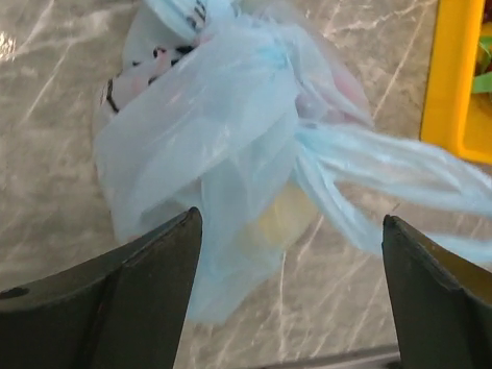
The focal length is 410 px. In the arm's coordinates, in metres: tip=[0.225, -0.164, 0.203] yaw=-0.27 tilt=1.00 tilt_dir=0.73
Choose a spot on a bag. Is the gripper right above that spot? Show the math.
Bag: pixel (232, 116)
Spot straight below the gripper: (200, 196)
Offset right in the image: about 0.013 m
Offset up in the image: about 0.040 m
Image right, in the arm's axes = (cos(yaw), sin(yaw)) = (cos(-0.27), sin(-0.27)) = (0.964, -0.267)
Image up, in the arm's axes = (-sin(yaw), cos(yaw)) = (0.267, 0.964)
Move = offset right * image right + offset up * image up = 0.013 * (0.964, -0.267) + 0.040 * (0.267, 0.964) = (0.023, 0.035) m
New position = tip + move = (0.225, -0.164) + (0.023, 0.035) = (0.248, -0.129) m
Distance to move = sqrt(0.023^2 + 0.035^2) = 0.042 m
Lined up (within 0.02 m)? 0.042 >= 0.02, so no
